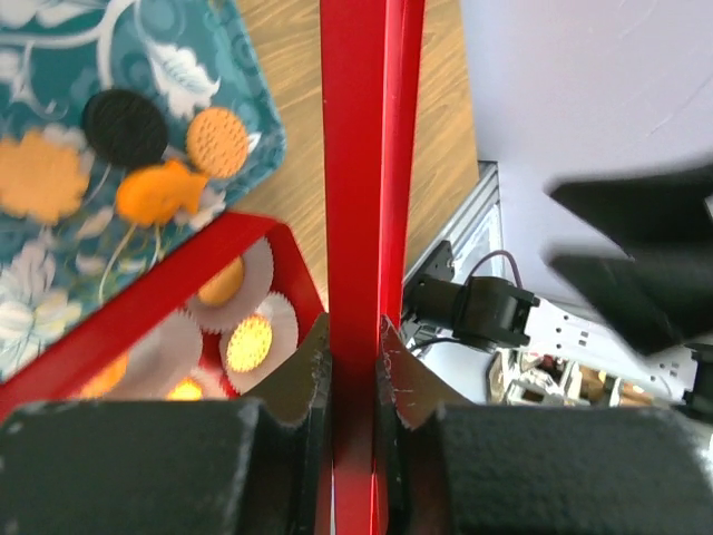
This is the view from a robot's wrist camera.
What's the camera depth reading for the point at (x=301, y=295)?
Answer:
357 mm
At what distance from the camera does the point at (x=172, y=67) appear?
Answer:
277 mm
How far is the point at (x=557, y=28) beyond the point at (x=343, y=447) as seen from the camera?
Answer:
455 mm
camera to the point at (x=577, y=151) distance pls
Answer:
663 mm
